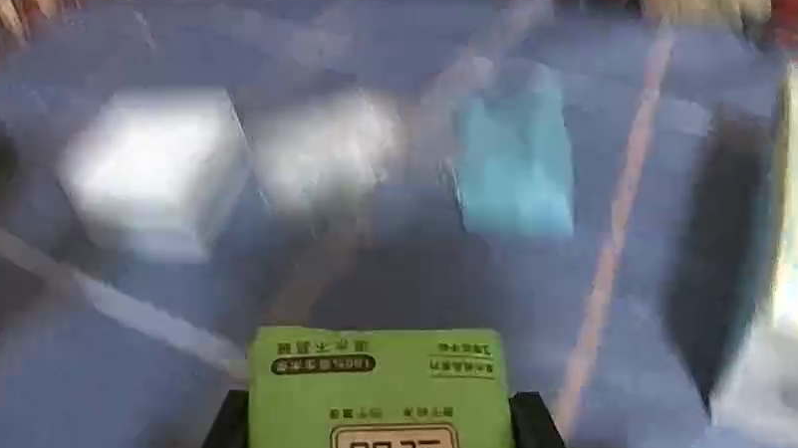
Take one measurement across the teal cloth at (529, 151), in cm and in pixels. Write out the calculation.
Physical size ≈ 4.2 cm
Edges: (458, 151), (571, 151)
Apparent size = 571 - 458 = 113 px
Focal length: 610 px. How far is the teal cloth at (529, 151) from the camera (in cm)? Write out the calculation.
Distance from the camera = focal length × physical size / apparent size = 610 × 4.2 / 113 = 22.7 cm
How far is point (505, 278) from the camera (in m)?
0.20
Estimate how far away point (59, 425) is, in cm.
16.9
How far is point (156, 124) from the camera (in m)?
0.22
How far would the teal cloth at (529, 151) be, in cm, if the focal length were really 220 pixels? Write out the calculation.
Distance from the camera = focal length × physical size / apparent size = 220 × 4.2 / 113 = 8.2 cm
